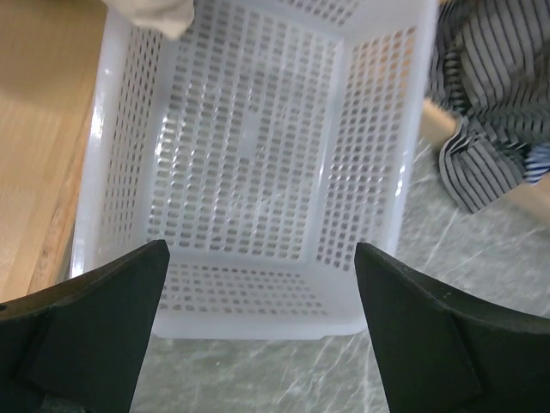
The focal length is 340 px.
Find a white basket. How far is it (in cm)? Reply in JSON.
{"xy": [250, 155], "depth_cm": 36.7}
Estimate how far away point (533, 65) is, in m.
0.337
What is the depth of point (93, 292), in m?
0.089
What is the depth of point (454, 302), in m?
0.081
